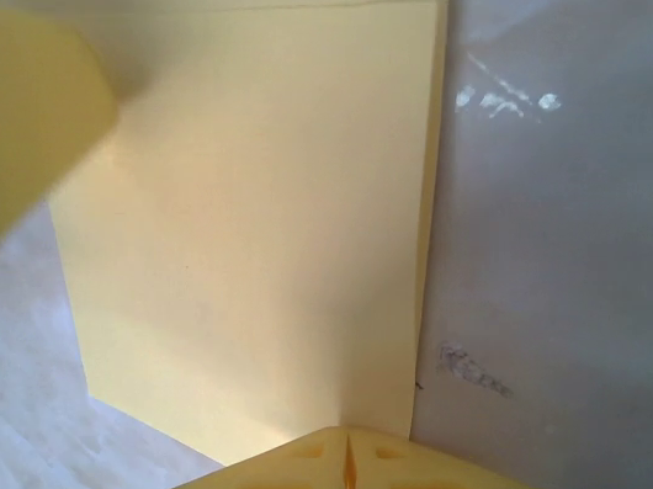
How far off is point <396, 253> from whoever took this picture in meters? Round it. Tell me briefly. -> Measured from the camera, point <396, 253> is 0.07 m away.
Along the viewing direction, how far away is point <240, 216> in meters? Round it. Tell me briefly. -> Relative to the camera, point <240, 216> sits at a depth of 0.09 m.
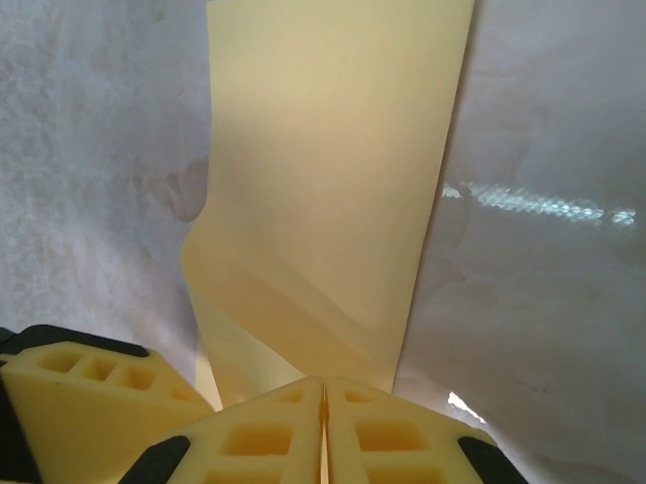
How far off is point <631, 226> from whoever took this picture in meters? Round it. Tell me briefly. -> Measured from the camera, point <631, 226> is 0.07 m away.
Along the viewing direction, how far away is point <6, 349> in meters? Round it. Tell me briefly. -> Relative to the camera, point <6, 349> sits at a depth of 0.11 m.
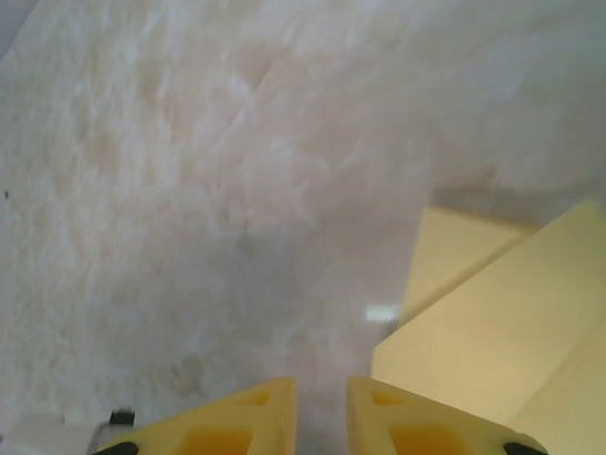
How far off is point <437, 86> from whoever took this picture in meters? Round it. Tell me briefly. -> Measured from the camera, point <437, 86> is 0.17 m away.
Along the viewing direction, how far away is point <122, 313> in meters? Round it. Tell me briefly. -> Relative to the camera, point <122, 313> sits at a depth of 0.34 m.
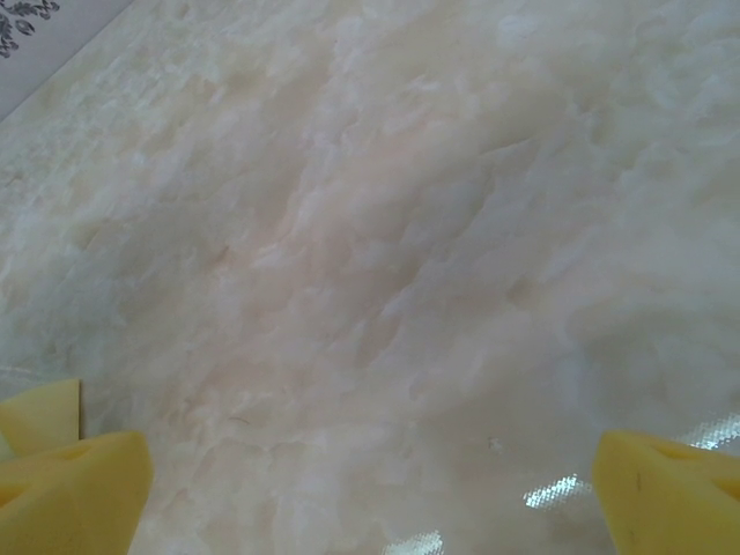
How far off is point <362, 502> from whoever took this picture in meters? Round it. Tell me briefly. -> Measured from the camera, point <362, 502> is 0.18 m away.
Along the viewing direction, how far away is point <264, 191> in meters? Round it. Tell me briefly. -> Relative to the camera, point <264, 191> sits at a depth of 0.26 m.
